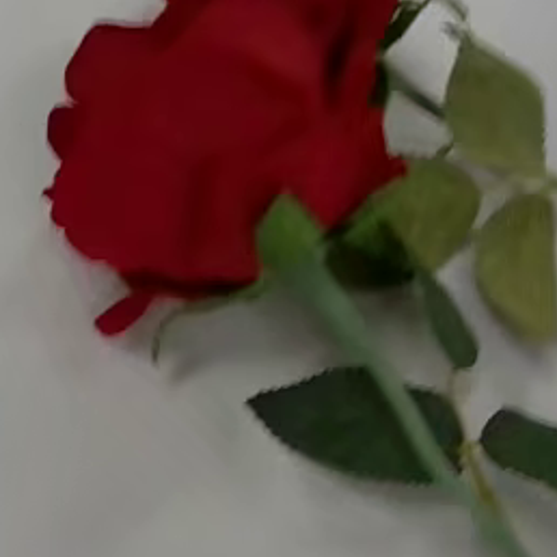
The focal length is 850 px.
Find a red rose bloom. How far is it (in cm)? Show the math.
Position in the image: (264, 48)
Opposite edges: (138, 23), (366, 195)
Size in pixels = √((366 - 138)² + (195 - 23)²) = 286 px
True size ≈ 6.5 cm
Distance from the camera = focal length · true size / size in pixels = 850 · 6.5 / 286 = 19.3 cm
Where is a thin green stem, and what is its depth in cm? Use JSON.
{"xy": [311, 279], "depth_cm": 20.7}
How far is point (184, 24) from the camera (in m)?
0.189
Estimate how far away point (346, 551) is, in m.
0.222
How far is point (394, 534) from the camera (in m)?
0.228
